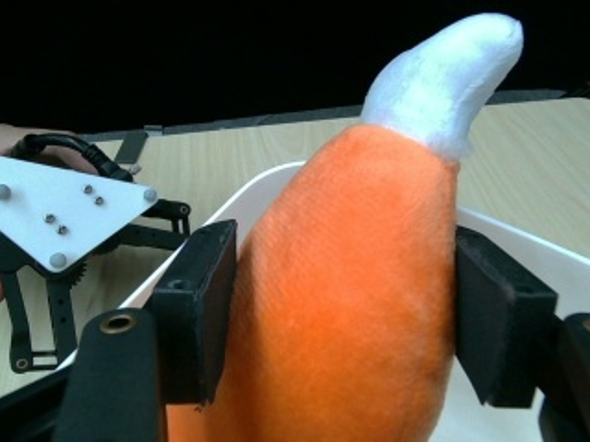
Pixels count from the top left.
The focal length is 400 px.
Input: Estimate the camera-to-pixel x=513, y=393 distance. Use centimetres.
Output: 7.2 cm.
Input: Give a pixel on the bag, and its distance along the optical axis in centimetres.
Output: No bag in this image.
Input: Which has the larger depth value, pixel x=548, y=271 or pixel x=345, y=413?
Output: Pixel x=548, y=271.
